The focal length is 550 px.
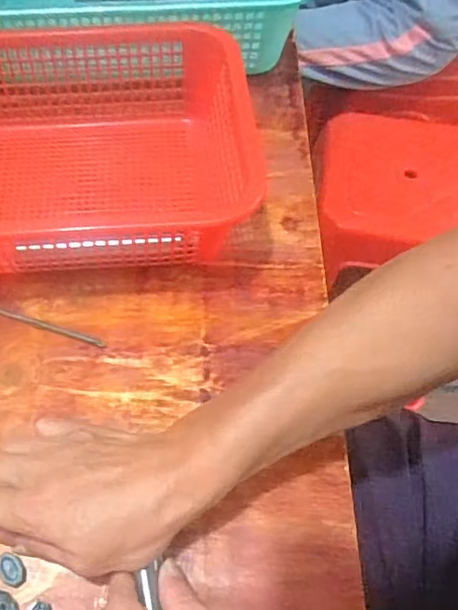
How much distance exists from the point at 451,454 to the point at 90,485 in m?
0.32

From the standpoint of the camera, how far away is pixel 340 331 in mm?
326

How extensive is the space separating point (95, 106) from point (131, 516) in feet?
1.41

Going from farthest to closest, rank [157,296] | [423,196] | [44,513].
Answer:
[423,196]
[157,296]
[44,513]

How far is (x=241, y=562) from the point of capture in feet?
1.17

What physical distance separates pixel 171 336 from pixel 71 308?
90 mm

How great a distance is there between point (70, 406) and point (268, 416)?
170 mm

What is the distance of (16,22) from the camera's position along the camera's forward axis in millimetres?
524

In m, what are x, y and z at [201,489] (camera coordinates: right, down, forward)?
(-0.016, 0.108, 0.316)

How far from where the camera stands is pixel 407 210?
853mm

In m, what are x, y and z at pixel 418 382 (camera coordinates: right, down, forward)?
(0.108, 0.045, 0.326)

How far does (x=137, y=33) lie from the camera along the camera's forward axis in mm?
536

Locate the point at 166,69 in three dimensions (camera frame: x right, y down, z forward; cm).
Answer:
(-6.4, -23.4, 55.7)

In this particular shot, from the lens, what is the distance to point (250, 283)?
1.601 ft

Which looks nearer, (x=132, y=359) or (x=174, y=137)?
(x=132, y=359)

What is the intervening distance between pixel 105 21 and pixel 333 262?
48.7 centimetres

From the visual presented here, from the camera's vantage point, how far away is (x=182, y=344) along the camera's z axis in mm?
447

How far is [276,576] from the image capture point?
356mm

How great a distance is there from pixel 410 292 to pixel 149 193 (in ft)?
0.98

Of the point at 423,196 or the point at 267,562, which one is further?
the point at 423,196

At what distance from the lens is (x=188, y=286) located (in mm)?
480

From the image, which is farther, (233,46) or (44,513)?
(233,46)

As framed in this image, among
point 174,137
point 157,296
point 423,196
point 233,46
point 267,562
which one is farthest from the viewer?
point 423,196
